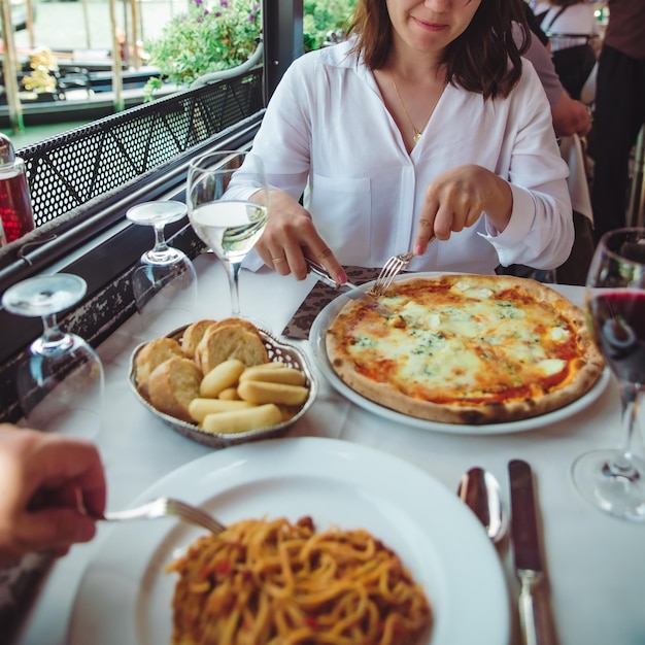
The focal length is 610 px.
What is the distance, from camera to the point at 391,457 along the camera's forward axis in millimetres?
781

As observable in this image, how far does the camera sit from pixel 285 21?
265 centimetres

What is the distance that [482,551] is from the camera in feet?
2.13

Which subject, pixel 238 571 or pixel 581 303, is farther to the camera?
pixel 581 303

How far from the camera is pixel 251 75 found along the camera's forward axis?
8.92 ft

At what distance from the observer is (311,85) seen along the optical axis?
68.5 inches

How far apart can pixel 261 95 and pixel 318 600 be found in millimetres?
2593

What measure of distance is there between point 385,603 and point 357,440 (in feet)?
1.03

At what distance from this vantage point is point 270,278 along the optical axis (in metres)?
1.38

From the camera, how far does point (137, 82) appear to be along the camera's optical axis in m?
3.19

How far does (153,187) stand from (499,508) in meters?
1.25

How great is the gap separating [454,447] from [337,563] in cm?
31

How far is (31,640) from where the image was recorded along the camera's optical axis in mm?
601

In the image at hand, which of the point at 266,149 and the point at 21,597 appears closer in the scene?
the point at 21,597

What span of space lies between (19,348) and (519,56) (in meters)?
1.50

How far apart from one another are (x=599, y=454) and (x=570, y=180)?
192cm

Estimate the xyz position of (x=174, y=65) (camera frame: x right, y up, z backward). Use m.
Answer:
(-0.63, 1.10, -2.59)

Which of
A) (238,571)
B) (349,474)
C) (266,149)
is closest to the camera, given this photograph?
(238,571)

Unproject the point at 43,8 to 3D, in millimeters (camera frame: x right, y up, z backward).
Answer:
(-2101, 2365, -4586)

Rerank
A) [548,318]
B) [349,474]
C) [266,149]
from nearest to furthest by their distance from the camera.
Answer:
[349,474] < [548,318] < [266,149]

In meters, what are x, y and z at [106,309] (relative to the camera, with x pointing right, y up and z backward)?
(-0.42, 0.03, -1.19)

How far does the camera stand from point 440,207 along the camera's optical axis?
49.9 inches

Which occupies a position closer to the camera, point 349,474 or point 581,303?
point 349,474
